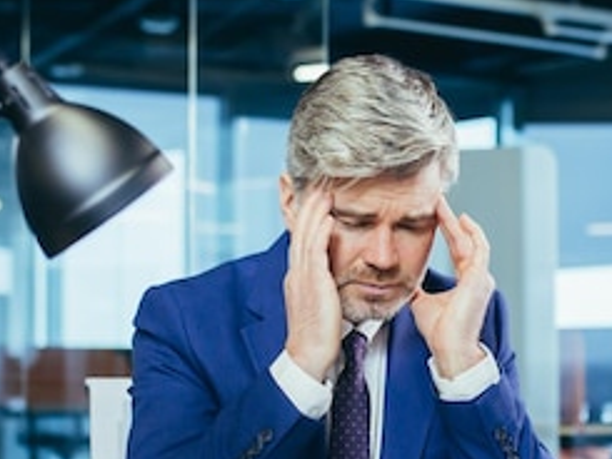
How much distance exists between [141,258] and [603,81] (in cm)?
447

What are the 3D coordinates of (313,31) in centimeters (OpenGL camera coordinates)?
(3, 65, -519)

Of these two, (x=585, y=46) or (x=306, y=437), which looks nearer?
(x=306, y=437)

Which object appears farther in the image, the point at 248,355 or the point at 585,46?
the point at 585,46

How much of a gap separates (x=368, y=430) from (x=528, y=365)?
3508 mm

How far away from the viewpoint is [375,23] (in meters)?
9.92

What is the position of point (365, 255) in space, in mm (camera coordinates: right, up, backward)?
(82, -36, -2167)

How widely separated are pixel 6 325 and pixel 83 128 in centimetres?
566

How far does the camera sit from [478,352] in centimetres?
214

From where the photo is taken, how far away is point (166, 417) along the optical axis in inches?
84.6

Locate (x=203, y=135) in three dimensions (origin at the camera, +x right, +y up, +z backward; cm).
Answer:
(-38, 34, -587)

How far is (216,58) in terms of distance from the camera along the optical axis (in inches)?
231

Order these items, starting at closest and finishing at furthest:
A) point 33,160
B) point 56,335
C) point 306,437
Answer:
point 33,160, point 306,437, point 56,335

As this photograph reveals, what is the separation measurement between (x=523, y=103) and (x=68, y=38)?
3.40 m

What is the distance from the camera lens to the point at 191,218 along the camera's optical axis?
17.6 ft

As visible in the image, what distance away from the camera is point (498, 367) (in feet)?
7.33

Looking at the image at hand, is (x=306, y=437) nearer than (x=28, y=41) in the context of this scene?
Yes

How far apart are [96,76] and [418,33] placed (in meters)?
2.82

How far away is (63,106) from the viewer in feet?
5.03

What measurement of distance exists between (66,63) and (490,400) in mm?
6169

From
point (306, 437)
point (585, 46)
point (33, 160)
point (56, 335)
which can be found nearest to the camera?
point (33, 160)

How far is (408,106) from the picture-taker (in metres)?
2.15

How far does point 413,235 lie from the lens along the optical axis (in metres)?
2.20
